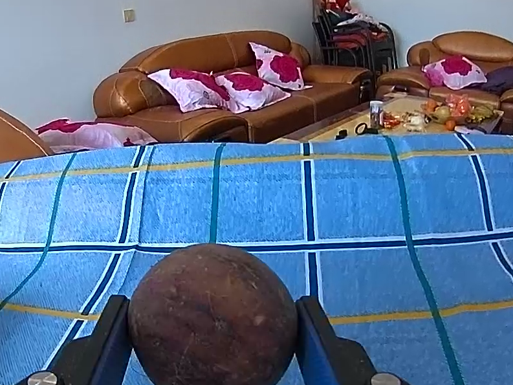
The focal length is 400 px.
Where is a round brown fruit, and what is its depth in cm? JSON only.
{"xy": [212, 326], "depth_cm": 9.3}
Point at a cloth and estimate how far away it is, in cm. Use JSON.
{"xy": [400, 274], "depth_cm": 25.3}
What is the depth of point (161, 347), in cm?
9.4
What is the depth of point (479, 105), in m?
1.736
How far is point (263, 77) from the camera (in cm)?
273.8
